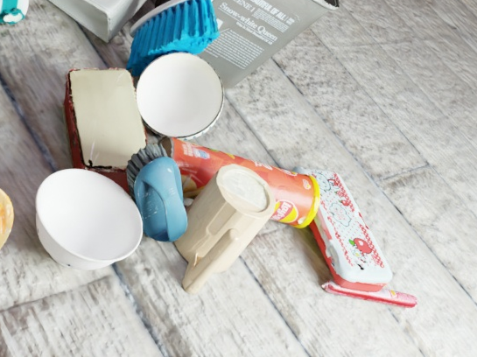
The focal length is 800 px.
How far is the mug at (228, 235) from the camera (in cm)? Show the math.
Opposite edges: (268, 184), (182, 287)
Physical span across the view ≈ 15.3 cm
Span in the image = √((268 - 182)² + (287 - 184)²) = 134 px
Depth = focal length × physical span / span in the image = 800 × 15.3 / 134 = 91.3 cm
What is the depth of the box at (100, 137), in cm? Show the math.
Opposite edges: (106, 68), (125, 191)
Physical span across the view ≈ 14.7 cm
Span in the image = √((125 - 106)² + (191 - 68)²) = 124 px
Depth = focal length × physical span / span in the image = 800 × 14.7 / 124 = 94.8 cm
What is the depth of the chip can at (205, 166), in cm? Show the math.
Opposite edges: (159, 143), (319, 188)
Physical span across the view ≈ 21.0 cm
Span in the image = √((319 - 159)² + (188 - 143)²) = 166 px
Depth = focal length × physical span / span in the image = 800 × 21.0 / 166 = 101.2 cm
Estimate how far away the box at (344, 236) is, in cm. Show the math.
Opposite edges: (312, 169), (368, 290)
Physical span across the view ≈ 17.6 cm
Span in the image = √((368 - 312)² + (290 - 169)²) = 133 px
Depth = focal length × physical span / span in the image = 800 × 17.6 / 133 = 105.9 cm
